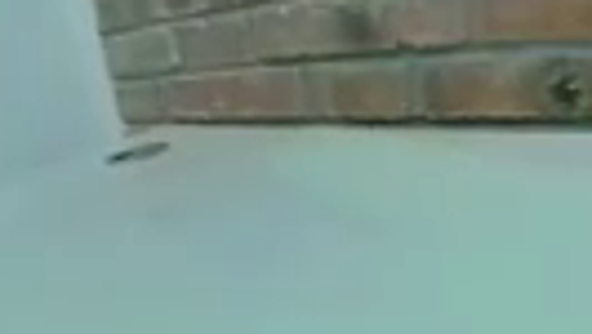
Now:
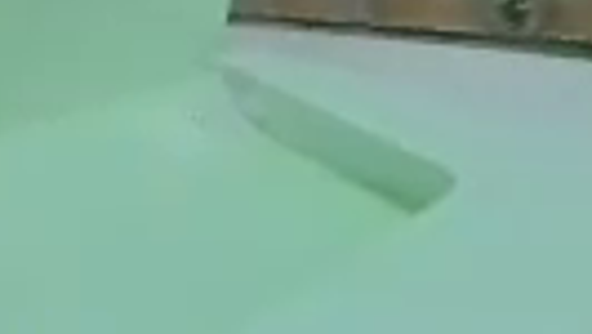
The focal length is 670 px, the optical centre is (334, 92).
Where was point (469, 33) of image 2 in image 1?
[525, 117]
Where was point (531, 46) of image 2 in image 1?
[586, 125]
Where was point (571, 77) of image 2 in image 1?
out of view
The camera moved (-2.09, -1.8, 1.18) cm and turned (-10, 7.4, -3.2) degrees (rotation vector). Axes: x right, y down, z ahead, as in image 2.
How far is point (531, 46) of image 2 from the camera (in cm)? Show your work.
Match in image 1: (586, 125)
Lens distortion: too large to triangulate
Depth ≈ 47.0 cm
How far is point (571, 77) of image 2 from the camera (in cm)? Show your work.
Match in image 1: out of view, so can't triangulate
Depth ≈ 41.4 cm
